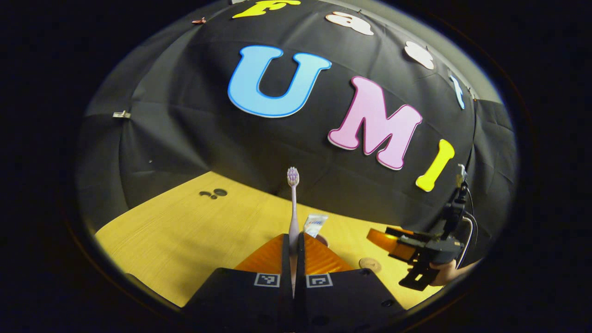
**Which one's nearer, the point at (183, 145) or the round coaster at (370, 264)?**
the round coaster at (370, 264)

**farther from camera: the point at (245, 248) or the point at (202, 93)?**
the point at (202, 93)

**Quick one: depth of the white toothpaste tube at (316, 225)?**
29.1 centimetres

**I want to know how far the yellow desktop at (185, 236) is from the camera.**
23.4 centimetres

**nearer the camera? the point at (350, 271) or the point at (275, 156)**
the point at (350, 271)

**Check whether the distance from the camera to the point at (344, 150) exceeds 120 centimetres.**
no

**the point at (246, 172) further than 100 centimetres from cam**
no

